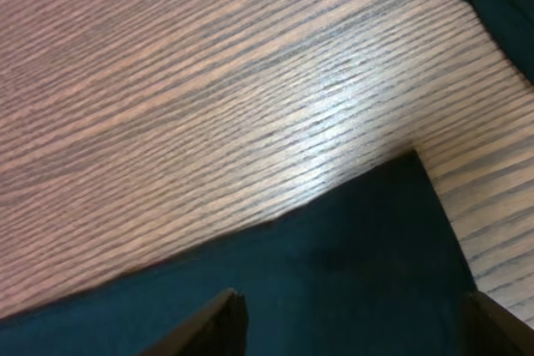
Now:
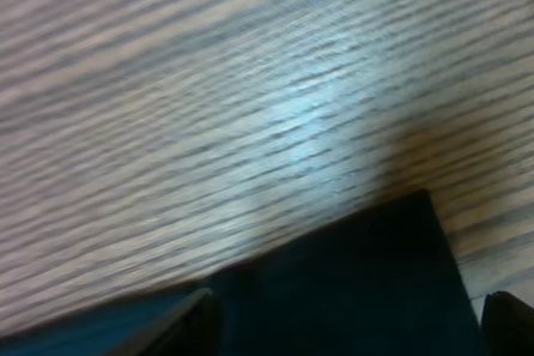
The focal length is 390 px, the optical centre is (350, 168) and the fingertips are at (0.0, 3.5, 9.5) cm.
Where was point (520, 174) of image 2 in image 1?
[476, 137]
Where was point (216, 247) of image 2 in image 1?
[281, 198]
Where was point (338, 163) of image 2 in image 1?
[357, 138]
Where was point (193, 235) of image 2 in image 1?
[265, 192]
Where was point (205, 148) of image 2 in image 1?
[270, 134]
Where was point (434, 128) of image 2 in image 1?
[418, 111]
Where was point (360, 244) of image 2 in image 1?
[375, 190]
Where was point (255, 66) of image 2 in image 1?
[300, 78]
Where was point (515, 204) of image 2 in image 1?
[475, 157]
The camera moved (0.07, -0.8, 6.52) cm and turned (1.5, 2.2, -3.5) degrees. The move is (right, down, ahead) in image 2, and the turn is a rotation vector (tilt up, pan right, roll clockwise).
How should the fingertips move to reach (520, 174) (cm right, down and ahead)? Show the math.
Match in image 1: (476, 137)
Lens distortion: small
Without the rotation = (476, 137) rotated by (-1.5, -2.2, 3.5) degrees = (461, 155)
Shift in x = 461 − 520 = -59 px
Pixels from centre = 461 − 350 = 111 px
Depth = (focal length × move right − pixels from centre × move ahead) / shift = (390 × 0.07 − 111 × 6.52) / (-59) = (27.3 − 723.72) / (-59) = -696.42 / (-59) = 11.8 cm
Right of the camera = (x − centre x) × depth / focal length = (520 − 350) × 11.8 / 390 = 5.1 cm
Down from the camera = (y − centre y) × depth / focal length = (174 − 168) × 11.8 / 390 = 0.2 cm
From the fingertips = (right, down, depth) − fingertips = (5.1, 0.2, 11.8) − (0.0, 3.5, 9.5) = (5.1, -3.3, 2.3) cm
Between the fingers? no
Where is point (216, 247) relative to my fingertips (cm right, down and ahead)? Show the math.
Match in image 1: (281, 198)
Lens distortion: small
Without the rotation = (281, 198) rotated by (-1.5, -2.2, 3.5) degrees = (263, 204)
Shift in x = 263 − 216 = 47 px
Pixels from centre = 263 − 350 = -87 px
Depth = (focal length × move right − pixels from centre × move ahead) / shift = (390 × 0.07 − (-87) × 6.52) / 47 = (27.3 − (-567.24)) / 47 = 594.54 / 47 = 12.6 cm
Right of the camera = (x − centre x) × depth / focal length = (216 − 350) × 12.6 / 390 = -4.3 cm
Down from the camera = (y − centre y) × depth / focal length = (247 − 168) × 12.6 / 390 = 2.6 cm
From the fingertips = (right, down, depth) − fingertips = (-4.3, 2.6, 12.6) − (0.0, 3.5, 9.5) = (-4.3, -0.9, 3.1) cm
Between the fingers? no
